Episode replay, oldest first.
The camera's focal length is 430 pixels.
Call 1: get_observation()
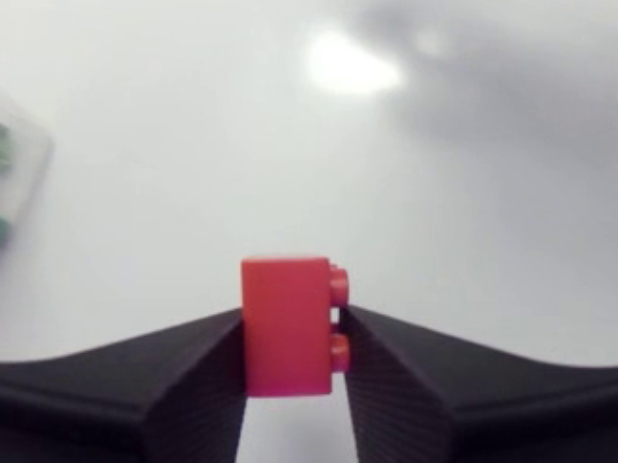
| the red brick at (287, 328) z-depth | 10 cm |
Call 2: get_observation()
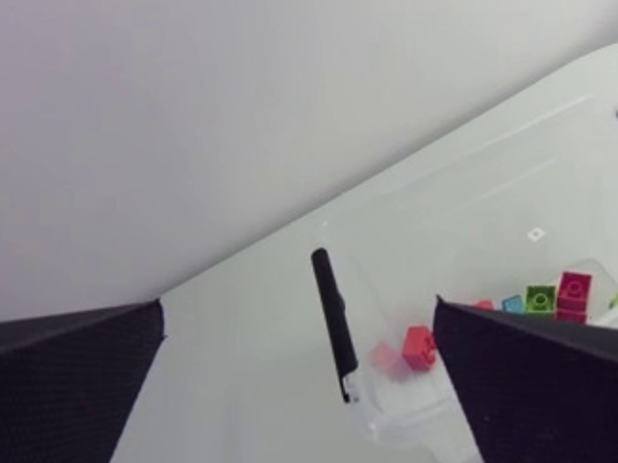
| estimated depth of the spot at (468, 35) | 59 cm |
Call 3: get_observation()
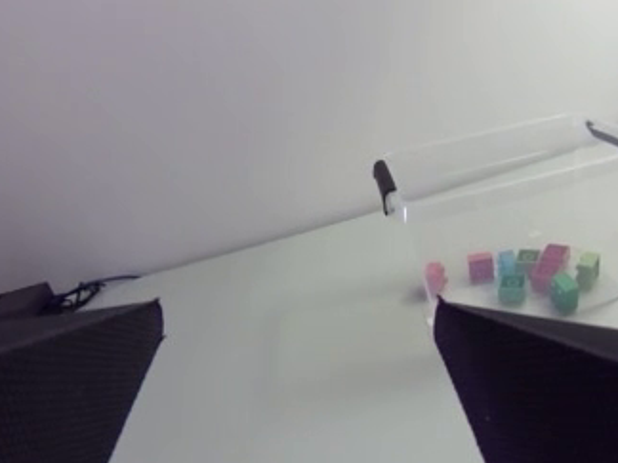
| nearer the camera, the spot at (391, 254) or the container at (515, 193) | the container at (515, 193) |
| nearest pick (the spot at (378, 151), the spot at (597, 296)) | the spot at (597, 296) |
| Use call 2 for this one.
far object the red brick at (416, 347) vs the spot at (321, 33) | the spot at (321, 33) |
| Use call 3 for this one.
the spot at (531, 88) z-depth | 77 cm |
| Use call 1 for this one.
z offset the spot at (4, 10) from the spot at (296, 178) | 7 cm |
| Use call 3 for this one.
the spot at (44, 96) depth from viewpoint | 67 cm |
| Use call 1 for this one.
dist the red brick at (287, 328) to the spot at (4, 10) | 40 cm |
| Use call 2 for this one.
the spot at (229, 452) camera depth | 41 cm |
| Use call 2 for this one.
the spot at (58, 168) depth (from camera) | 51 cm |
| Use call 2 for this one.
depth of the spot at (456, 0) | 55 cm |
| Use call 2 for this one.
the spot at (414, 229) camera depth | 34 cm |
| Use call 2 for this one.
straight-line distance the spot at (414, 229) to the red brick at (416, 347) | 12 cm |
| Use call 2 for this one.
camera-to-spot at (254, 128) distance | 57 cm |
